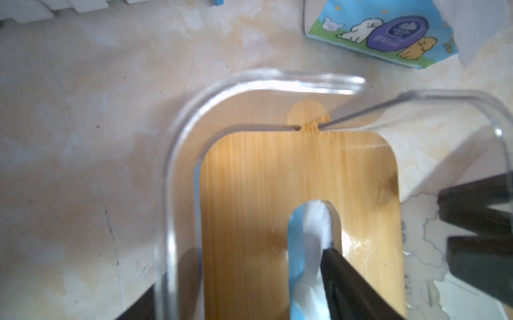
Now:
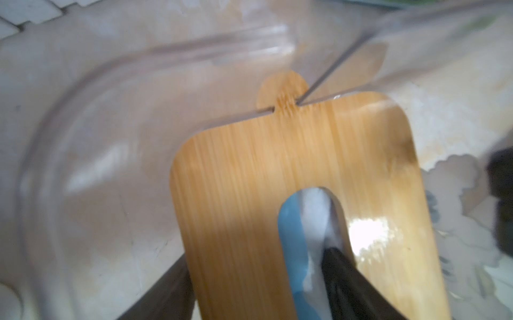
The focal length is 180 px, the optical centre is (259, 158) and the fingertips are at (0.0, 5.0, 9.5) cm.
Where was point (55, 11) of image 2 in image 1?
[47, 14]
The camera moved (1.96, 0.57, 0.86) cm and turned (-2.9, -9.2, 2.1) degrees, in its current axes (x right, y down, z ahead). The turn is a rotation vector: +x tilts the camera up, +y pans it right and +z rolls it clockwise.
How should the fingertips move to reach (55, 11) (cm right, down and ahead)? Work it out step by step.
Same point in image 1: (47, 14)
Lens distortion: small
Without the rotation = (47, 14) rotated by (2.9, 9.2, -2.1) degrees = (95, 29)
Shift in x = 95 − 55 = 40 px
Pixels from centre = 95 − 259 = -164 px
Depth = (focal length × move right − pixels from centre × move ahead) / shift = (180 × 1.96 − (-164) × 0.86) / 40 = (352.8 − (-141.04)) / 40 = 493.84 / 40 = 12.3 cm
Right of the camera ≈ -13.9 cm
Down from the camera ≈ -9.4 cm
From the fingertips = (right, down, depth) − fingertips = (-13.9, -9.4, 12.3) − (0.0, 5.0, 9.5) = (-13.9, -14.4, 2.8) cm
Between the fingers? no
